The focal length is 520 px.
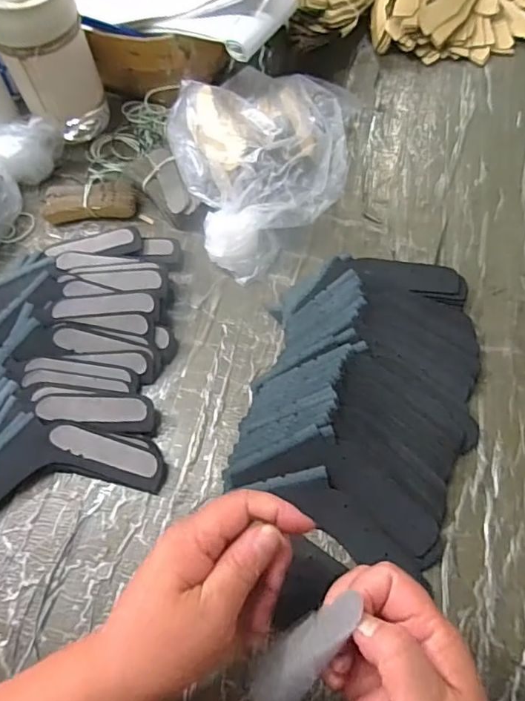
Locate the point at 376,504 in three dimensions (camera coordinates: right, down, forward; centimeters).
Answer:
(8.1, 10.9, 38.1)

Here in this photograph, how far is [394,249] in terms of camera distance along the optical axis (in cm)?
48.7

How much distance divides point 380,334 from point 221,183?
19.7 centimetres

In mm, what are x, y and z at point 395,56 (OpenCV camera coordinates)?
(155, -343, 591)

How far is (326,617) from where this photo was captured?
276 mm

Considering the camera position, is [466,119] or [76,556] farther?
[466,119]

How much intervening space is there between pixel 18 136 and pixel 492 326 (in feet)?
1.56

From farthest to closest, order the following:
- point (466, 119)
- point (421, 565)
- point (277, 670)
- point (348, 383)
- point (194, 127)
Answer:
point (466, 119) > point (194, 127) > point (348, 383) > point (421, 565) > point (277, 670)

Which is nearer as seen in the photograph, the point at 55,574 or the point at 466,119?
the point at 55,574

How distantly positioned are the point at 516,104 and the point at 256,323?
38.1 centimetres

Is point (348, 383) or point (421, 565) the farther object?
point (348, 383)

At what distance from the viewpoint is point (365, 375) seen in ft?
1.35

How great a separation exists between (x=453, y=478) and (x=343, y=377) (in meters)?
0.11

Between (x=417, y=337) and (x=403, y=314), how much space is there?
0.075 feet

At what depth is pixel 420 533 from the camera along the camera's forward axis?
1.224ft

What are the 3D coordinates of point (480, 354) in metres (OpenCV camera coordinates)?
(0.180, 0.003, 0.434)

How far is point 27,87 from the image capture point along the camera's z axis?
48.8cm

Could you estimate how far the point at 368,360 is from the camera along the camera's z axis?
0.42m

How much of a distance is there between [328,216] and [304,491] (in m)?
0.26

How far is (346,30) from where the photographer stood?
54.8 cm

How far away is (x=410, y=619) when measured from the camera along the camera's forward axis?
26.8cm

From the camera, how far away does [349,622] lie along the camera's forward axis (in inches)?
10.56

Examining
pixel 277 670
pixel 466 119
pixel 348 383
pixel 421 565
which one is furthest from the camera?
pixel 466 119
